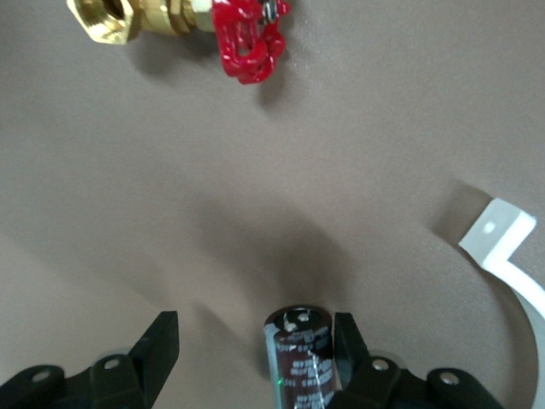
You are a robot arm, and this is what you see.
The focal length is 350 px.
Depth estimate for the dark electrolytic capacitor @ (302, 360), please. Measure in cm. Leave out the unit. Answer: 14.0
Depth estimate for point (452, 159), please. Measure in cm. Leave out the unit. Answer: 14.7
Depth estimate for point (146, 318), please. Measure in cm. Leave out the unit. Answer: 18.4
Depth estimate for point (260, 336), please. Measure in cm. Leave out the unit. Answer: 17.6
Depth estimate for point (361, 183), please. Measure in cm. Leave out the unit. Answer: 15.5
